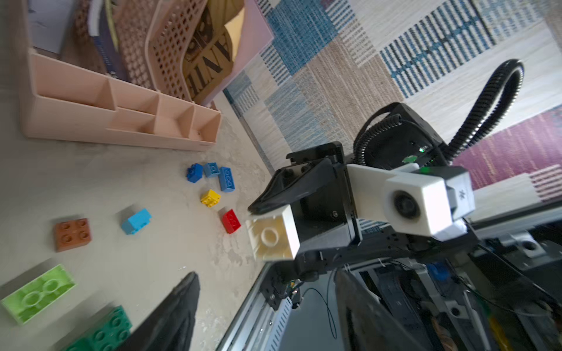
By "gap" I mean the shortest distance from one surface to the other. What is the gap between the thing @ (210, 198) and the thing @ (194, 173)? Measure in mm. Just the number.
33
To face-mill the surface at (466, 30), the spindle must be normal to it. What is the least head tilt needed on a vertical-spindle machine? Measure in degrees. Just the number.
87
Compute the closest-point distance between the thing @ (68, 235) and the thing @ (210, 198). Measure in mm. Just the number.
202
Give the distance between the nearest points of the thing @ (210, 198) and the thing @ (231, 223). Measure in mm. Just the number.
32
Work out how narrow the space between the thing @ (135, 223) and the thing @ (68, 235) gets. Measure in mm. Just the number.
42
